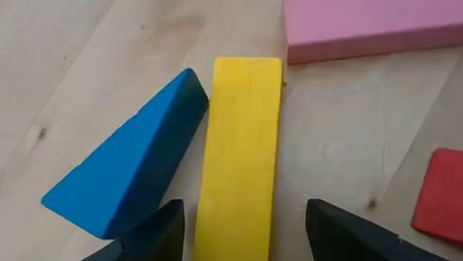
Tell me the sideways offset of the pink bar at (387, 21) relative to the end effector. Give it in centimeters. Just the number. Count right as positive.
4.9
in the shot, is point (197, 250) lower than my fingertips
yes
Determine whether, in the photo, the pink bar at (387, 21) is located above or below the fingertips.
above
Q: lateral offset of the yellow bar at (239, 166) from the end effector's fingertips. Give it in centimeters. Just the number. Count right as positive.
-0.2
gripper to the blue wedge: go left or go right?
left
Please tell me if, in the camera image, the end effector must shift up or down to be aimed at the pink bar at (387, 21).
up
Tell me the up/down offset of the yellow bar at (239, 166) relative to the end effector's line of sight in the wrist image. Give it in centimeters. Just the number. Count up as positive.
1.9
